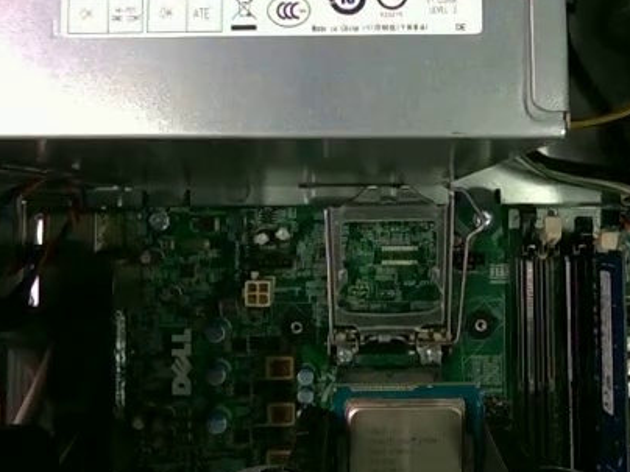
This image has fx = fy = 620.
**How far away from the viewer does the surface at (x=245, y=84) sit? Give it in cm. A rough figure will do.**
11 centimetres

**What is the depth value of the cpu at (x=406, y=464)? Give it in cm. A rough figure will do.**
15 centimetres

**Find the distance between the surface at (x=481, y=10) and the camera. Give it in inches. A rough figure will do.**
4 inches

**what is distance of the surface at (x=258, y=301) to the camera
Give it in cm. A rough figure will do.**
25 centimetres

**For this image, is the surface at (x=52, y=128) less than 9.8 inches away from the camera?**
Yes

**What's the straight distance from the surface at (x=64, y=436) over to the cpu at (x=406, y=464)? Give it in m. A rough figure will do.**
0.11 metres

